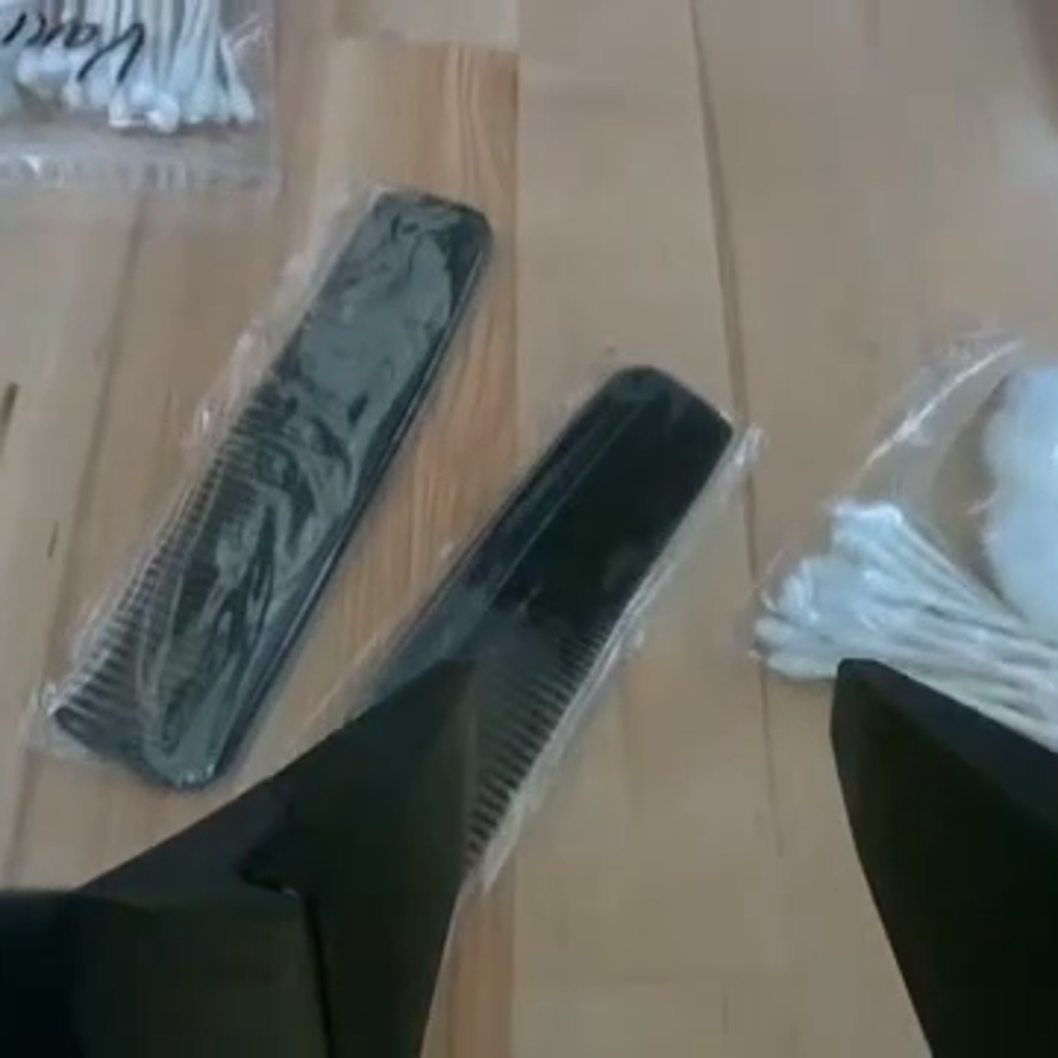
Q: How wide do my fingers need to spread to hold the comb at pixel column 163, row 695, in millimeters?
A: 30 mm
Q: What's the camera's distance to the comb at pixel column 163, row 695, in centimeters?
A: 15.5 cm
